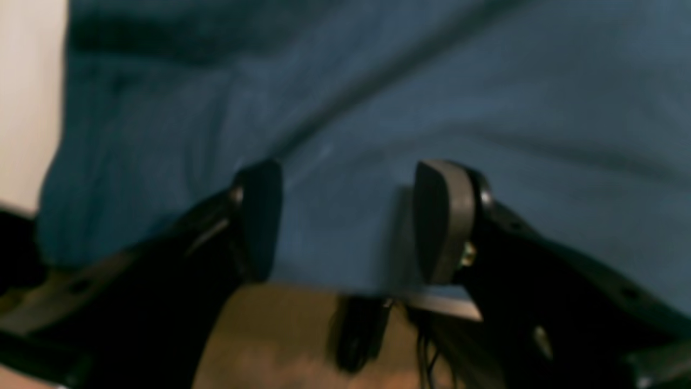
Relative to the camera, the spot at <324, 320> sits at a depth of 0.859 m.
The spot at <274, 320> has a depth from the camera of 0.838 m.
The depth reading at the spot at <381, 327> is 0.830 m.
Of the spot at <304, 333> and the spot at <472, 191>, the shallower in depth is the spot at <472, 191>.
